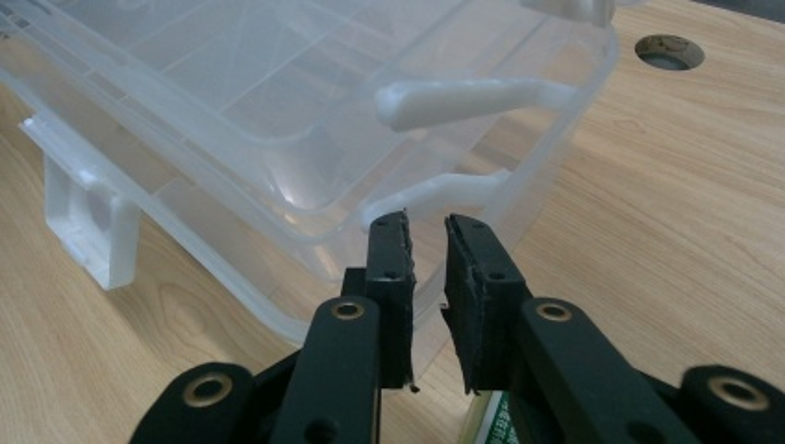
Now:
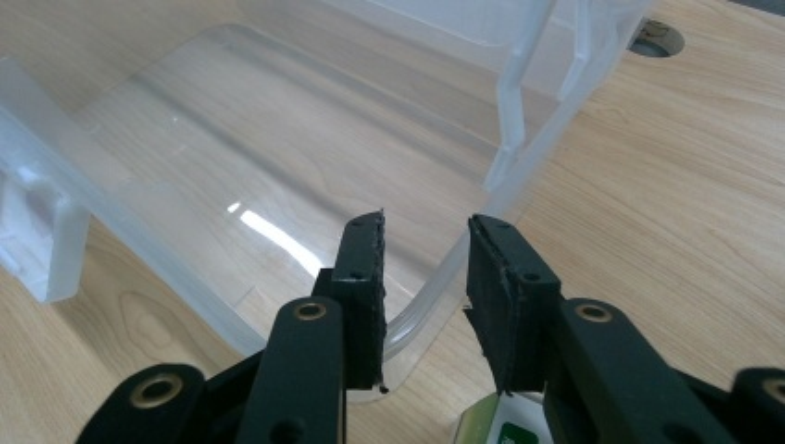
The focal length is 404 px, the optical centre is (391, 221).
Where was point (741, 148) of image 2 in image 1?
[762, 158]
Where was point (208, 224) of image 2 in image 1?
[240, 224]
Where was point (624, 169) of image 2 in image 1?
[641, 177]
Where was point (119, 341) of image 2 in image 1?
[158, 328]
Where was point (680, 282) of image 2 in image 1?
[695, 286]
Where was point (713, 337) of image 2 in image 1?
[729, 341]
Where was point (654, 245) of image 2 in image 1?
[669, 250]
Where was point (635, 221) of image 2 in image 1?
[651, 227]
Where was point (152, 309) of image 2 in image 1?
[188, 300]
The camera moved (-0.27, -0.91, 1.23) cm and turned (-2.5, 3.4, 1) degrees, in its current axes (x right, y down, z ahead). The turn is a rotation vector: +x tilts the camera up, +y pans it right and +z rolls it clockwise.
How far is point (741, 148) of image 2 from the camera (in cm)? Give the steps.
In image 1: (762, 158)
Lens distortion: small
With the camera's turn undone = (762, 158) rotated by (2.5, -3.4, -1) degrees = (721, 137)
Disparity in x = 721 - 741 = -20 px
Pixels from centre = 721 - 391 = 330 px
Depth = (focal length * move right - pixels from centre * move ahead) / disparity = (404 * (-0.27) - 330 * 1.23) / (-20) = (-109.08 - 405.9) / (-20) = -514.98 / (-20) = 25.7 cm
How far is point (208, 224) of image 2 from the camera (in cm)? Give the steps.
In image 1: (240, 224)
Lens distortion: small
With the camera's turn undone = (240, 224) rotated by (2.5, -3.4, -1) degrees = (212, 209)
Disparity in y = 209 - 224 = -15 px
Pixels from centre = 209 - 221 = -12 px
Depth = (focal length * move down - pixels from centre * move ahead) / disparity = (404 * (-0.91) - (-12) * 1.23) / (-15) = (-367.64 - (-14.76)) / (-15) = -352.88 / (-15) = 23.5 cm
